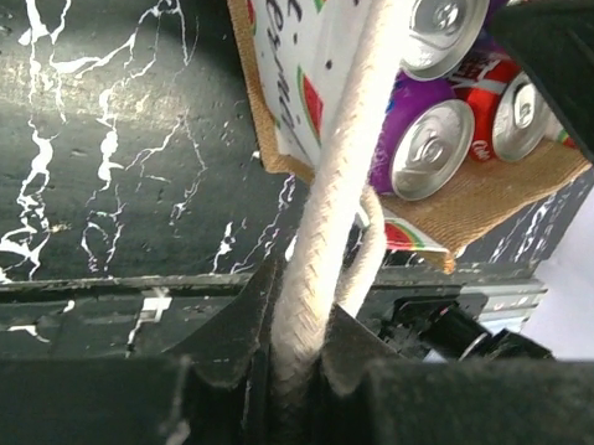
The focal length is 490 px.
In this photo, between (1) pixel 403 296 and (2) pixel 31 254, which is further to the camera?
(1) pixel 403 296

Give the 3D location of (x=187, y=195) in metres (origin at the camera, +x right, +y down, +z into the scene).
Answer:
(-0.070, -0.018, 0.311)

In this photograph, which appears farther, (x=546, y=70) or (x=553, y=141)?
(x=553, y=141)

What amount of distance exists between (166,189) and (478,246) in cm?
41.6

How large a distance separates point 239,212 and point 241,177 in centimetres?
2.8

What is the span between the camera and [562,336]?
2.536 ft

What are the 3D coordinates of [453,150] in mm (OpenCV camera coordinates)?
(79, -36, 244)

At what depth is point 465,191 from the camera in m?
0.252

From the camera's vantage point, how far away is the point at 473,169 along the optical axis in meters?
0.263

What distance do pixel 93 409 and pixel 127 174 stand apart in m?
0.264

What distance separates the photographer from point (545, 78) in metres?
0.195

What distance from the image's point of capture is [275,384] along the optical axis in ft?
0.259

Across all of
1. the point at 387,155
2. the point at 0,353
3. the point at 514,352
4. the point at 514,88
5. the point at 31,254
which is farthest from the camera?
the point at 514,352

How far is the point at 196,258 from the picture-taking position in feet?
1.125

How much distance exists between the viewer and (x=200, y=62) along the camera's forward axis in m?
0.269

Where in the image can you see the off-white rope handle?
(361, 93)

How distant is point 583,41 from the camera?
0.179 meters

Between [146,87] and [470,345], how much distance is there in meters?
0.461
